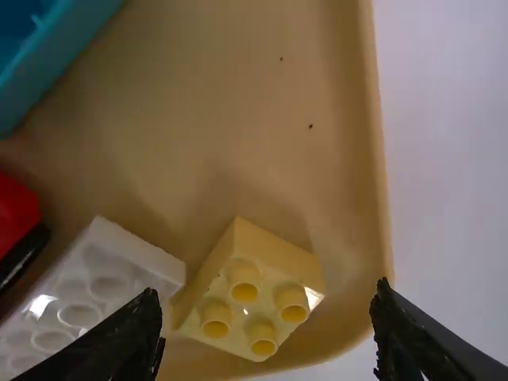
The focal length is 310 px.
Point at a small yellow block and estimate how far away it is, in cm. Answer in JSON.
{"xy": [267, 293], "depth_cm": 9.3}
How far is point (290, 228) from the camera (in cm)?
10.3
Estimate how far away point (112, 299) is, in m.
0.10
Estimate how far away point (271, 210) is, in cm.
10.0
